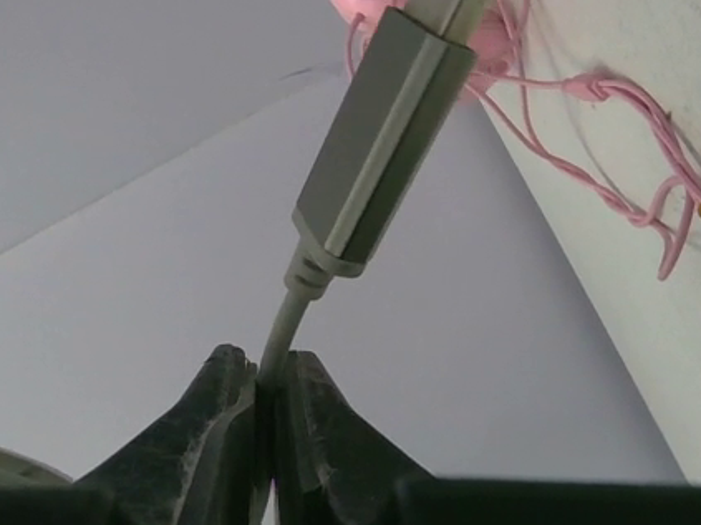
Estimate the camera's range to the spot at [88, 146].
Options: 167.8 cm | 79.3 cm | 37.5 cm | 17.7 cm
79.3 cm
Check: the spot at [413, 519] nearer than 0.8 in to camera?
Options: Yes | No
No
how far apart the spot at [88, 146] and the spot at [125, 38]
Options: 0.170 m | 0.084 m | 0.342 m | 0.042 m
0.170 m
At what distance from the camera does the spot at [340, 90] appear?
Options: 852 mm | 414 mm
852 mm
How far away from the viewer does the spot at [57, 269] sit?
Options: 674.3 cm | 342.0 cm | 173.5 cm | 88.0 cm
88.0 cm
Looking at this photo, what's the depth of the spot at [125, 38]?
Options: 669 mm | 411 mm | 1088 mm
669 mm
